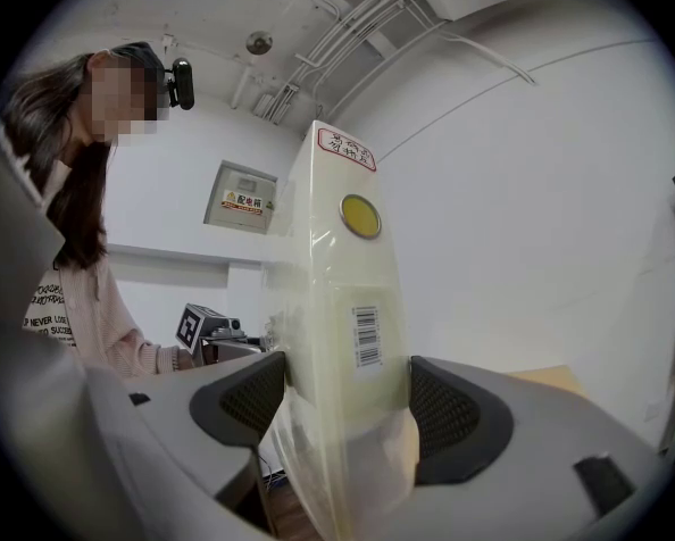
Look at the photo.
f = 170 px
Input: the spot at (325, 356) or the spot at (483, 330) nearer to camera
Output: The spot at (325, 356).
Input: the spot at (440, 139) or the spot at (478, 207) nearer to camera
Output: The spot at (478, 207).
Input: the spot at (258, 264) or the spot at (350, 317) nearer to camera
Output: The spot at (350, 317).
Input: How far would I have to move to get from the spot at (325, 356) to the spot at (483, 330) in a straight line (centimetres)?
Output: 80.1 cm.
